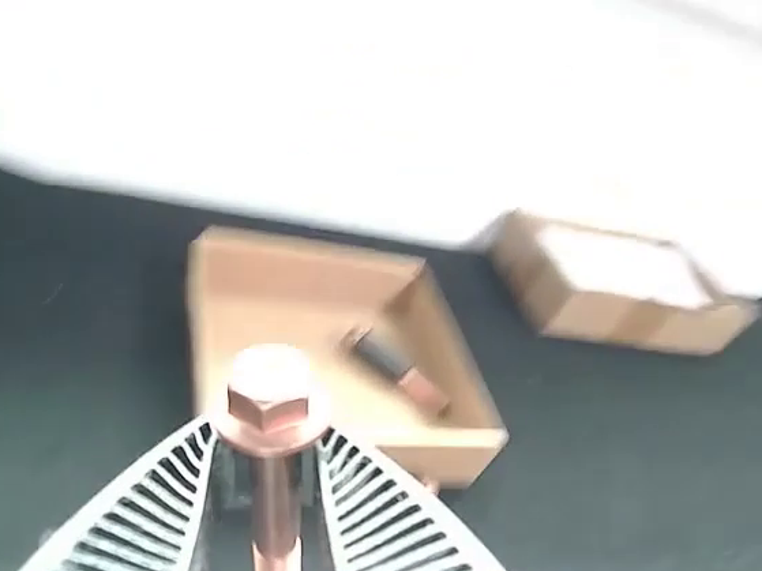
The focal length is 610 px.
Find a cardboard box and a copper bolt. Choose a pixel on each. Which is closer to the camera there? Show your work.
Cardboard box: pixel (635, 303), depth ~ 49.3 cm
Copper bolt: pixel (274, 416), depth ~ 10.5 cm
Compare the depths: 10.5 < 49.3
Closer to the camera: copper bolt
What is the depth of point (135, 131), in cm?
43.9
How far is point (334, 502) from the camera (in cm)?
9.6
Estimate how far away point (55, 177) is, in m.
0.43
